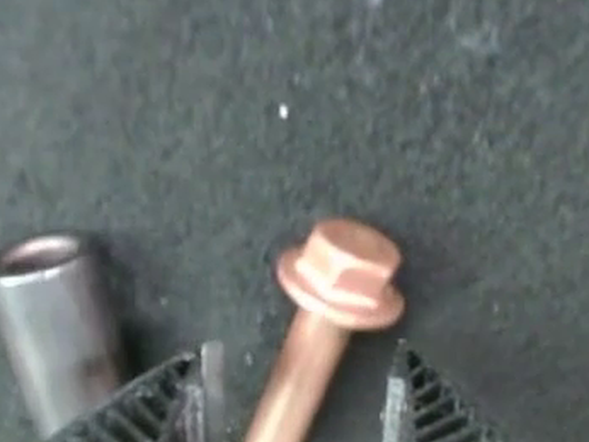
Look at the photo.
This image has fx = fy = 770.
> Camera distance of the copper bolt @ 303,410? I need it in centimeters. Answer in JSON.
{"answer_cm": 13.1}
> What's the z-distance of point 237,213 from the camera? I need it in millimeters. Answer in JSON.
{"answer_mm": 122}
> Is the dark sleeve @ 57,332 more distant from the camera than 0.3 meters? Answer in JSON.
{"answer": false}
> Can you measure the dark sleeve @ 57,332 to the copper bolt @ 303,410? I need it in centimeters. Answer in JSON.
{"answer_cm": 4.3}
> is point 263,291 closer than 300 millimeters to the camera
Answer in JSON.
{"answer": true}
